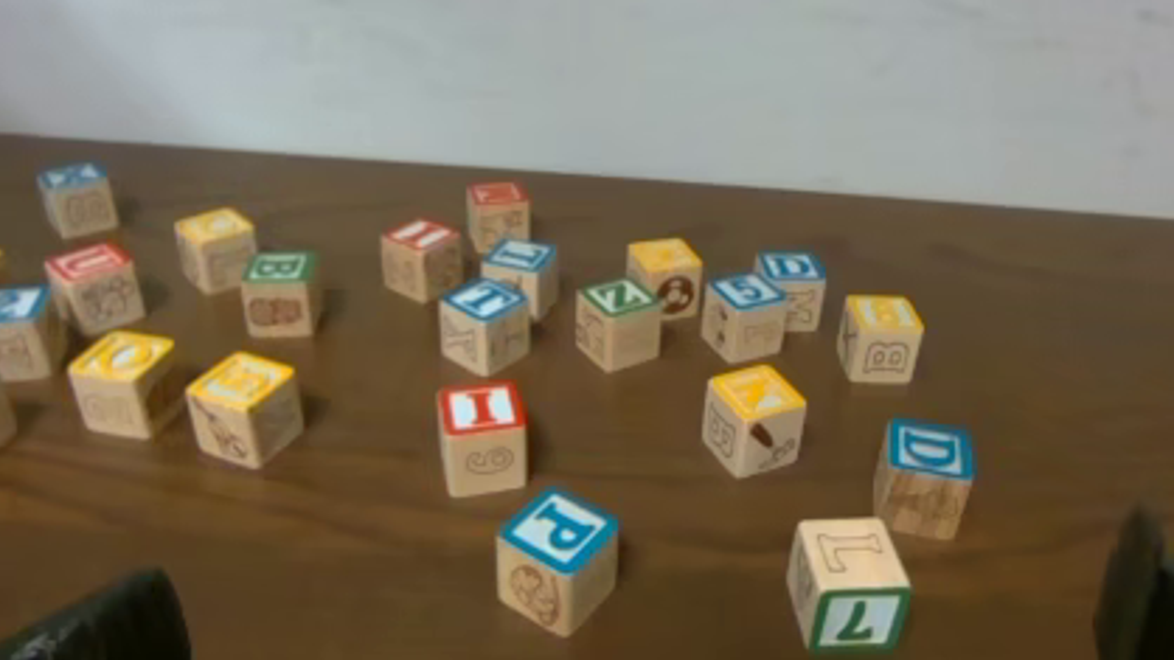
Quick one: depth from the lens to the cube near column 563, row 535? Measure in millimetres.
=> about 293 mm
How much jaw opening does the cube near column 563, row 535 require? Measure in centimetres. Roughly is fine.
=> about 4 cm
